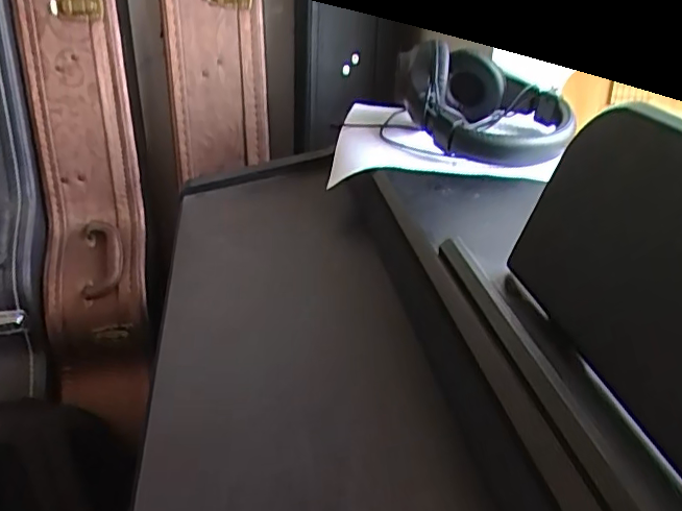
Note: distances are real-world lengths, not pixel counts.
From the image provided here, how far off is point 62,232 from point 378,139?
0.609 m

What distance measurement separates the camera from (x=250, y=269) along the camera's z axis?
62.5cm

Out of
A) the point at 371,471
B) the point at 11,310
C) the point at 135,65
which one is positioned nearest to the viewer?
the point at 371,471

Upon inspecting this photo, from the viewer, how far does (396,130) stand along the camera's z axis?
26.37 inches

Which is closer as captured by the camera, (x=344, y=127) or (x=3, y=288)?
(x=344, y=127)

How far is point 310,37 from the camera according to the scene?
3.258 feet

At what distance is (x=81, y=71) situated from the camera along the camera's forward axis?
3.166ft

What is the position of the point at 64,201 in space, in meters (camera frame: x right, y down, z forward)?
(-0.464, -0.090, 0.974)

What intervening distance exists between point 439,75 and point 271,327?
340 mm

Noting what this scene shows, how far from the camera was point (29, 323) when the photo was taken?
0.919 metres

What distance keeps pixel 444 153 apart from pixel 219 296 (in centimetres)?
28.9

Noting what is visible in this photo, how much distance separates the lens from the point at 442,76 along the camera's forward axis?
0.608 m

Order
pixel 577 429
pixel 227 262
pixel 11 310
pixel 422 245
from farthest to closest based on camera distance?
pixel 11 310 > pixel 227 262 > pixel 422 245 > pixel 577 429

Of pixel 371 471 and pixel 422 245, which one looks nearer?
pixel 422 245

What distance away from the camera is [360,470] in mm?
685

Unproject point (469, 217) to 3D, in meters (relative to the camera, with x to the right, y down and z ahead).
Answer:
(0.105, -0.031, 0.474)

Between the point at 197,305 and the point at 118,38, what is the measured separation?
599mm

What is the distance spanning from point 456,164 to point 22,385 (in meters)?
0.778

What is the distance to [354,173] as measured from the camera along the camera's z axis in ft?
1.929

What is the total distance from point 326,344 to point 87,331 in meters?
0.475

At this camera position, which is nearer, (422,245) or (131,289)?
(422,245)

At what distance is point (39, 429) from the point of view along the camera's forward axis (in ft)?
2.806

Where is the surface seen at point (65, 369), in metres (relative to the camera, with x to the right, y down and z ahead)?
(-0.460, 0.190, 0.968)
